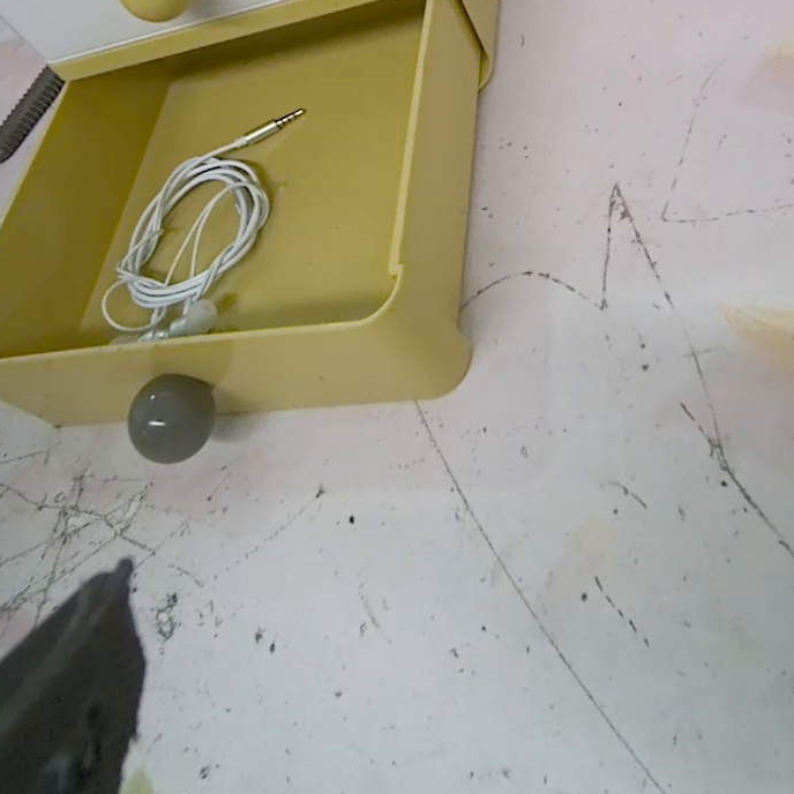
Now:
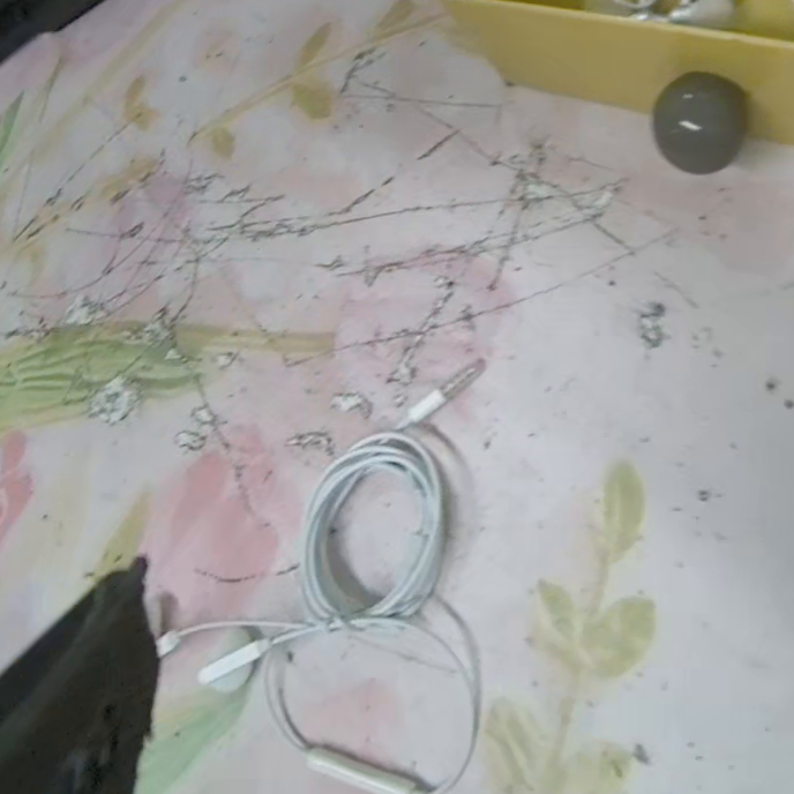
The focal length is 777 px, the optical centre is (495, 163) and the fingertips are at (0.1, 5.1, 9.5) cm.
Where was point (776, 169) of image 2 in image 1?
[261, 435]
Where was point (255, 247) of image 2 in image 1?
out of view
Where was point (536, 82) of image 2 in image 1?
[69, 419]
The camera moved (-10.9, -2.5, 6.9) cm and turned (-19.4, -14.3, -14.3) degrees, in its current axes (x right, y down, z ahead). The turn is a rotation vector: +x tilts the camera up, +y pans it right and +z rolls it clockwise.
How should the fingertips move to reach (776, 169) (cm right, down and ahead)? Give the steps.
Match in image 1: (261, 435)
Lens distortion: small
Without the rotation = (261, 435) rotated by (19.4, 14.3, 14.3) degrees = (445, 121)
Disparity in x = 445 − 776 = -331 px
Pixels from centre = 445 − 495 = -50 px
Depth = (focal length × move right − pixels from centre × move ahead) / disparity = (777 × (-10.9) − (-50) × 6.9) / (-331) = (-8469.3 − (-345)) / (-331) = -8124.3 / (-331) = 24.5 cm
Right of the camera = (x − centre x) × depth / focal length = (776 − 495) × 24.5 / 777 = 8.9 cm
Down from the camera = (y − centre y) × depth / focal length = (169 − 163) × 24.5 / 777 = 0.2 cm
From the fingertips = (right, down, depth) − fingertips = (8.9, 0.2, 24.5) − (0.1, 5.1, 9.5) = (8.8, -4.9, 15.0) cm
Would closing now pinch that exact spot? no
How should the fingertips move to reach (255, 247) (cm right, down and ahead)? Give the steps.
Match in image 1: out of view, so can't triangulate
Depth ≈ 32.7 cm
Right of the camera ≈ -10.1 cm
Down from the camera ≈ 3.3 cm
From the fingertips = (right, down, depth) − fingertips = (-10.1, 3.3, 32.7) − (0.1, 5.1, 9.5) = (-10.2, -1.8, 23.2) cm
Would closing now pinch that exact spot? no
